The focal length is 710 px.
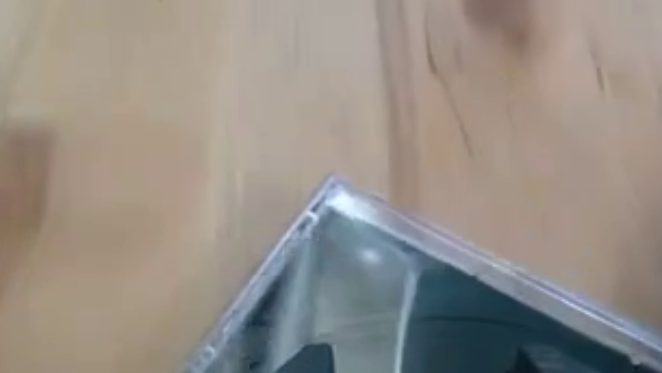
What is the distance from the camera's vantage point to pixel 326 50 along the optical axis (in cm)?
16.9

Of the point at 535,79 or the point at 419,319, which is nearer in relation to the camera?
the point at 419,319

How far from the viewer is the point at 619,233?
5.46 inches

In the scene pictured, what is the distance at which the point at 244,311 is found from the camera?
0.436 feet

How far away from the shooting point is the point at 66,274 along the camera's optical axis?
0.460ft

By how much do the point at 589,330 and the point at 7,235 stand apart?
11.6 centimetres

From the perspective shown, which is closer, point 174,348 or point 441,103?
point 174,348

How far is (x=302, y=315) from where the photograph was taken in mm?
129

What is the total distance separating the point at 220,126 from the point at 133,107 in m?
0.021

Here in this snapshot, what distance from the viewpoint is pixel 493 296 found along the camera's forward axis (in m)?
0.131

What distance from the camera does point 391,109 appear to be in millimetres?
159

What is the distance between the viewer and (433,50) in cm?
16.8

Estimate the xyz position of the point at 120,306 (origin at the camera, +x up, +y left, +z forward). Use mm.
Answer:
(-23, 40, 136)

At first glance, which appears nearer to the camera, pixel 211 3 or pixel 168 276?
pixel 168 276

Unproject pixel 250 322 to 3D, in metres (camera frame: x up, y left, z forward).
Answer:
(-0.026, 0.015, 0.132)

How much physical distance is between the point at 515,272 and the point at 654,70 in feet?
0.210

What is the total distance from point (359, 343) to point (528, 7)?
3.81 inches
